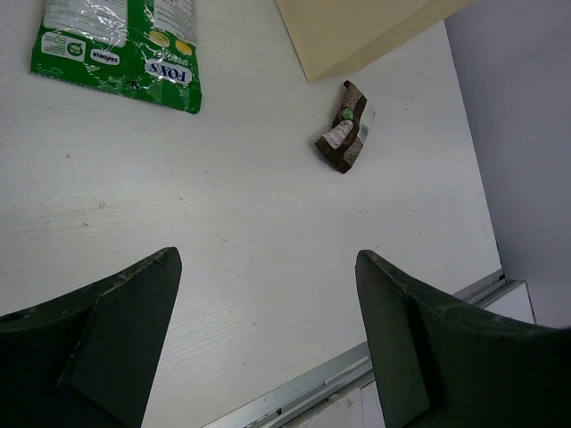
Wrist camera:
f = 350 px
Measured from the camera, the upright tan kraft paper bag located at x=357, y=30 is 352mm away.
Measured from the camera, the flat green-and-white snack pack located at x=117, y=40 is 284mm away.
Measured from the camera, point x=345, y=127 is 420mm away.
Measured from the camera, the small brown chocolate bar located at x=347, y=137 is 417mm away.
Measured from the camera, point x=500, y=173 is 676mm away.
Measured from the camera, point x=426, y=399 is 76mm away.
